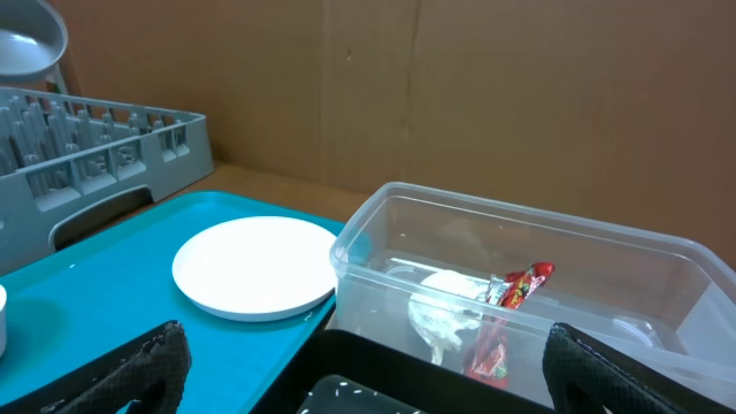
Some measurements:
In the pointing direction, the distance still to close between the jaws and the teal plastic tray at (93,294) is 22.5 cm.
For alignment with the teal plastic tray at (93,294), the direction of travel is left.
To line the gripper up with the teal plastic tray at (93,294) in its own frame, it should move 27.3 cm left and 16.4 cm down.
